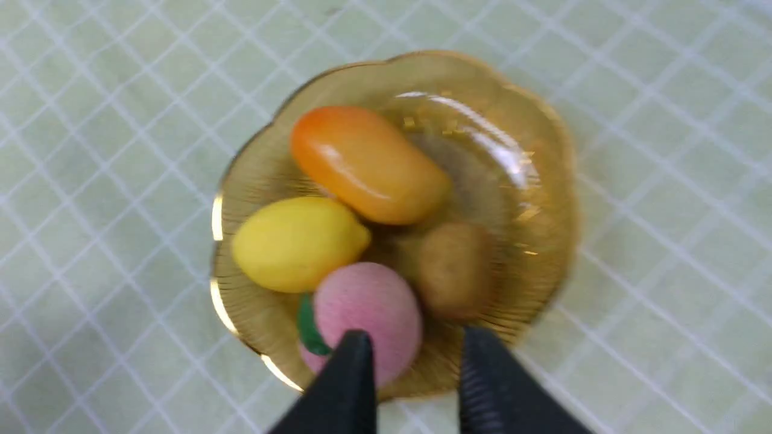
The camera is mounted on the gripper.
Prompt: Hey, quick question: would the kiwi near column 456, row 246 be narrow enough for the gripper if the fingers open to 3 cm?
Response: no

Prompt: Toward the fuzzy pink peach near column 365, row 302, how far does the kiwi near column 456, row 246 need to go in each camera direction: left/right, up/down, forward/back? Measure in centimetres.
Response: left: 5.1, down: 2.6 and back: 4.1

